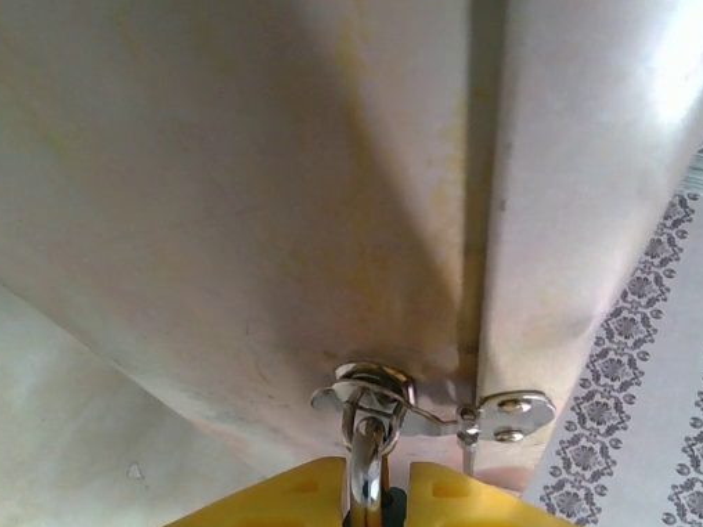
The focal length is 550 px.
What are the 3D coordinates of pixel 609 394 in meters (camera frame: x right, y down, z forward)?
(0.331, 0.168, 0.676)

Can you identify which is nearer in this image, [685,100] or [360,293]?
[685,100]

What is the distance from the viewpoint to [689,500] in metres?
0.609

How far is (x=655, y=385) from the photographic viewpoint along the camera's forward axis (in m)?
0.665

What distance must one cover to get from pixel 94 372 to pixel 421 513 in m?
0.142

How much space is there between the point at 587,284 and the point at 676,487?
2.347 ft

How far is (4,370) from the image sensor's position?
0.148 metres

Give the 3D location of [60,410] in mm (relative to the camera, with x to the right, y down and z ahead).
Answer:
(-90, 46, 169)

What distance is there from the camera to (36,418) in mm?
162

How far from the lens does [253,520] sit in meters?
0.070

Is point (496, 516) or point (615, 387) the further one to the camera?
point (615, 387)

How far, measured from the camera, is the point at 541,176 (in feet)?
0.160

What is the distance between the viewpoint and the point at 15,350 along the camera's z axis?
0.149 metres

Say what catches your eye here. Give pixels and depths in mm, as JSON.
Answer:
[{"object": "metal hasp", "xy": [372, 394], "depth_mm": 81}]

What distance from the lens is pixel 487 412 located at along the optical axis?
0.081 metres

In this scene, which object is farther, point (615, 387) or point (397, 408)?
point (615, 387)

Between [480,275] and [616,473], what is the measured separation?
0.704m

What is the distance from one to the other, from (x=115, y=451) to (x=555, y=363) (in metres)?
0.177
